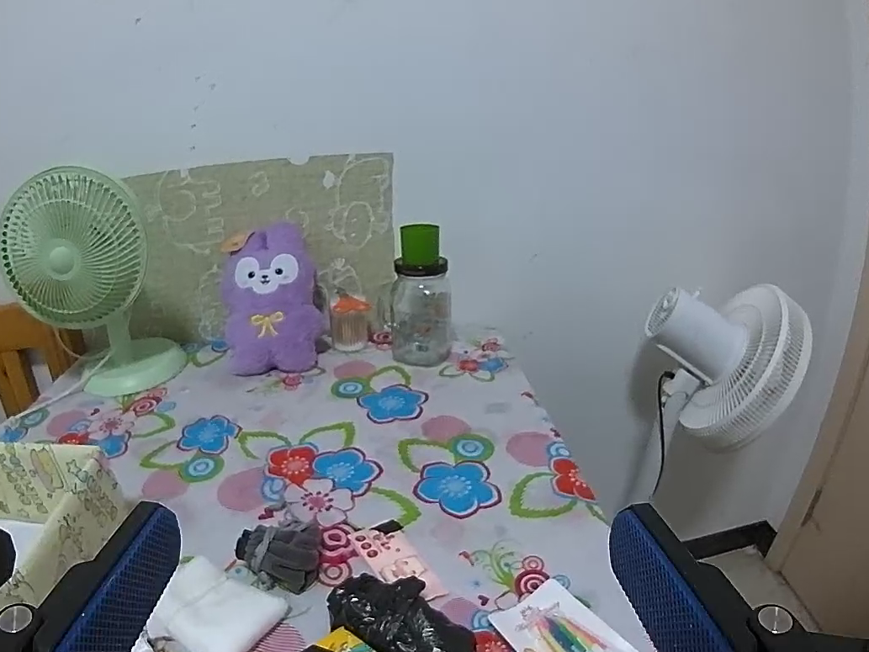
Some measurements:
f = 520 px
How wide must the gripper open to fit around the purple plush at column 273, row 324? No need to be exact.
129 mm
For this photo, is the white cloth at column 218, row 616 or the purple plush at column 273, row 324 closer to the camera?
The nearer one is the white cloth.
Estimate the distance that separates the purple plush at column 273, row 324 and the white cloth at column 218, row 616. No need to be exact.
Around 436 mm, point to point.
